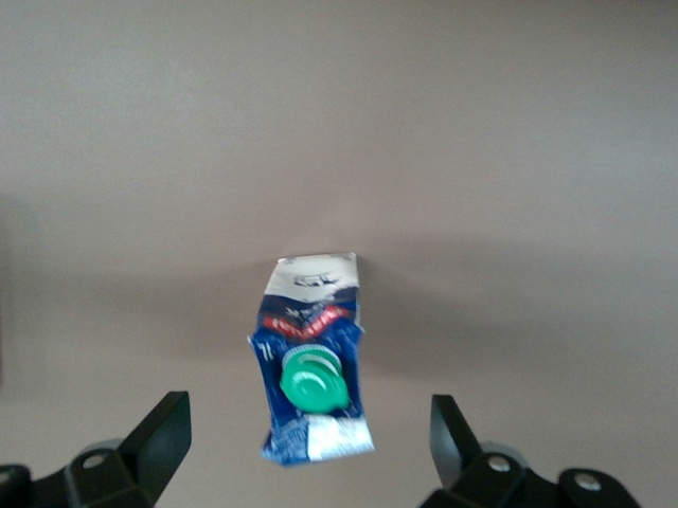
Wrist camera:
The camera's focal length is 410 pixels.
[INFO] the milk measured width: 0.05 m
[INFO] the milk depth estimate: 0.22 m
